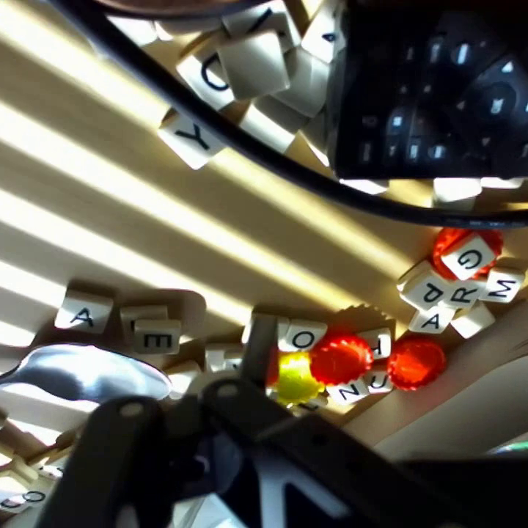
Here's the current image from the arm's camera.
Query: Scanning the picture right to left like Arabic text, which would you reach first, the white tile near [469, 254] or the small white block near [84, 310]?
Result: The white tile.
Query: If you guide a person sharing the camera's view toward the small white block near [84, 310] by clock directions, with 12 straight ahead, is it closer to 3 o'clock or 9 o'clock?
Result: 9 o'clock.
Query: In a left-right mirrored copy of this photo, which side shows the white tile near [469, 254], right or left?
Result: Left.
